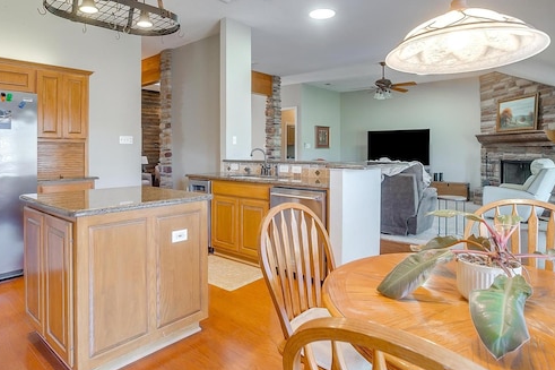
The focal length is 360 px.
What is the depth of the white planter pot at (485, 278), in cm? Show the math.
Edges: (456, 265), (521, 274)
Actual size ≈ 19.7 cm
Apparent size = √((521 − 456)² + (274 − 265)²) = 66 px
Distance from the camera = focal length × actual size ÷ apparent size = 360 × 19.7 ÷ 66 = 107.5 cm
